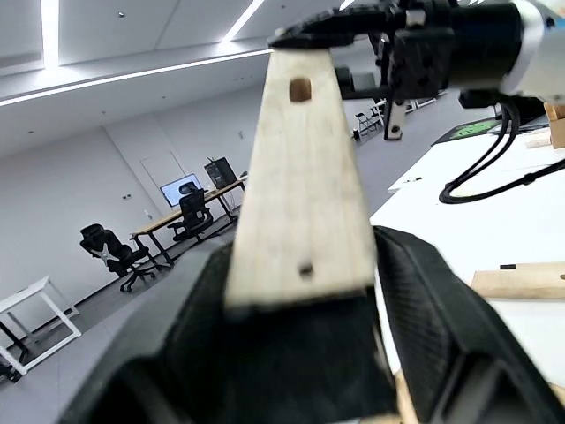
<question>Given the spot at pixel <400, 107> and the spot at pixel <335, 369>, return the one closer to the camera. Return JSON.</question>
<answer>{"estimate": "spot at pixel <335, 369>"}</answer>
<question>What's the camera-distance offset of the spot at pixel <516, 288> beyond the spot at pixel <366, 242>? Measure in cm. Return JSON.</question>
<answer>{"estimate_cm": 26.5}</answer>
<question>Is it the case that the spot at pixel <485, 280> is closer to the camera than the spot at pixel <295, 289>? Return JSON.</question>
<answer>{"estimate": false}</answer>
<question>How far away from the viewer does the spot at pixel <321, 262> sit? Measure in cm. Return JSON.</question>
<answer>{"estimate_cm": 7.6}</answer>
